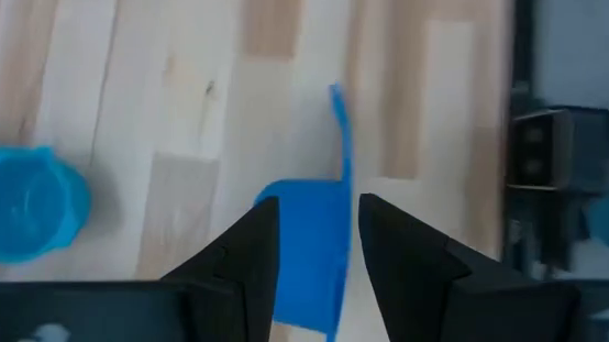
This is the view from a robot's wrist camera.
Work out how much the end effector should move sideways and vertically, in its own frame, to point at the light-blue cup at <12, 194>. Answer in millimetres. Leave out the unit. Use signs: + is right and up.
-185, -49
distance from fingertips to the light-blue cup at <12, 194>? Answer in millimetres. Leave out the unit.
218
